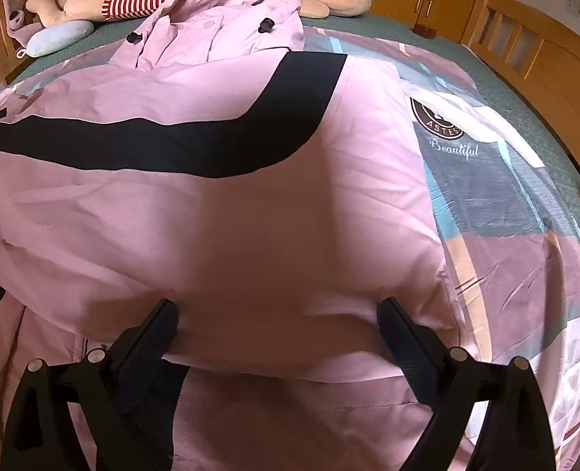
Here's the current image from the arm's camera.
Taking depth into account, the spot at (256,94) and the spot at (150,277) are 13.9 centimeters apart.
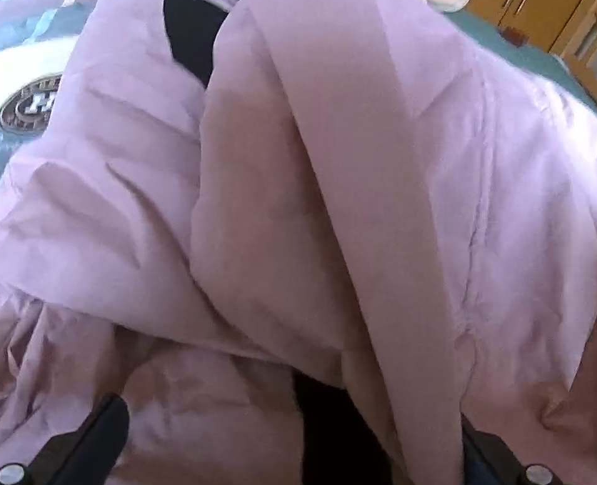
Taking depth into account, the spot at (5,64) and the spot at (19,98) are 8.1 centimeters apart.
